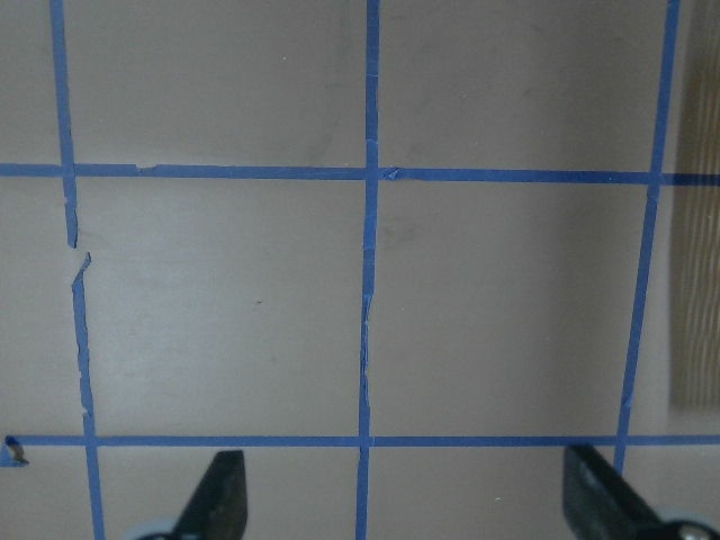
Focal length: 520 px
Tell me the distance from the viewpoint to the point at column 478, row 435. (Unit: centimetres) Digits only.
47.6
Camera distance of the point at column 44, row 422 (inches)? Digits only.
18.1
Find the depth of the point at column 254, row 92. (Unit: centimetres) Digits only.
41.1
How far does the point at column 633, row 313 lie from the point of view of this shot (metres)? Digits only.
0.458
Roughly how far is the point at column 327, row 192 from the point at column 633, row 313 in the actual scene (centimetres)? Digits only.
28.8
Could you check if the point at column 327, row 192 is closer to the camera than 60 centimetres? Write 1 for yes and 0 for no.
1
